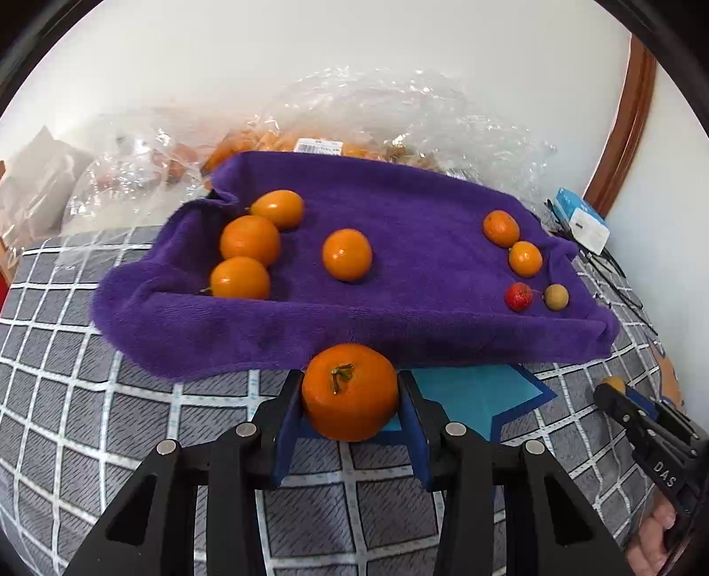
Query: How far from the purple towel at column 399, row 275 is the orange at column 350, row 393 (inches)? A rough figure will do.
Result: Best guess: 4 in.
Query: What's the distance from my viewpoint to the checked bedspread at column 132, row 422 (inches)? A rough figure will do.
Result: That's 4 in.
Query: Measured from the camera, is the purple towel at column 399, row 275 farther than the orange at column 350, row 393? Answer yes or no.
Result: Yes
Query: Checking: how far is the checked bedspread at column 132, row 422 from the point at column 253, row 285 (inches)? A rough figure will do.
Result: They're about 4 in apart.
